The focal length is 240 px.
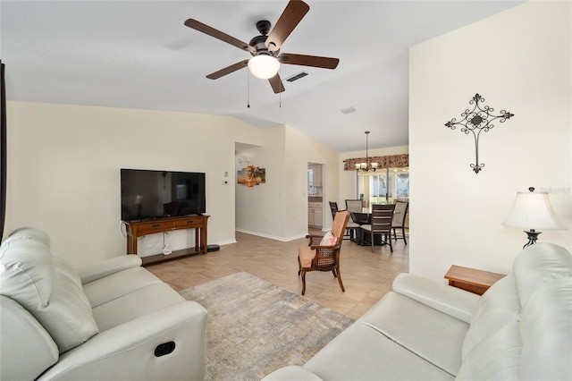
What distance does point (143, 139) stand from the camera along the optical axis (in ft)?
14.0

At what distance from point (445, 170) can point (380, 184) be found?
539cm

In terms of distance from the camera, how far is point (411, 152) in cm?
278

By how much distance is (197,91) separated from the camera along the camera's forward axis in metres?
3.60

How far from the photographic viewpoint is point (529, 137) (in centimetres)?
210

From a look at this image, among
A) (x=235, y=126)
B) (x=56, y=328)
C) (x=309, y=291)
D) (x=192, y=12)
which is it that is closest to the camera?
(x=56, y=328)

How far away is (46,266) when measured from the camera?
1.20m

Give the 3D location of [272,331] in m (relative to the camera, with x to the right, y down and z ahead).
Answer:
(-0.12, 1.26, 2.14)

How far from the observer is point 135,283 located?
1.99 metres

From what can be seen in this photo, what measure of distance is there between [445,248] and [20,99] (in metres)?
5.66

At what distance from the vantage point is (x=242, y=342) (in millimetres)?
1987

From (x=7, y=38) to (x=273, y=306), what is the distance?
3.41 m

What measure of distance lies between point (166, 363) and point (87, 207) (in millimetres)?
3618

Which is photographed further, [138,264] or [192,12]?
[138,264]

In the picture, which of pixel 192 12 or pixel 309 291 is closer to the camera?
pixel 192 12

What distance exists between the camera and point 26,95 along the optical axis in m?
3.12

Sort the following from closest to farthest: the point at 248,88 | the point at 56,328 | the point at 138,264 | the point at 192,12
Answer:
the point at 56,328
the point at 192,12
the point at 138,264
the point at 248,88

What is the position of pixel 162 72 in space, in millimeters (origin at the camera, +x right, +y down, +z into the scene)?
(-1506, -1430, 2906)

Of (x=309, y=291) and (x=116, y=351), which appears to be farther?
(x=309, y=291)

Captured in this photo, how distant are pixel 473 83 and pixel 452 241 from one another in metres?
1.60

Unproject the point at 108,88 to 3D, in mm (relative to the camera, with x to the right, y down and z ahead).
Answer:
(-2362, -1363, 3180)

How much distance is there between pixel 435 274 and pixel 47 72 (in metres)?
4.82

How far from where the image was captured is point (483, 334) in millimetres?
1056
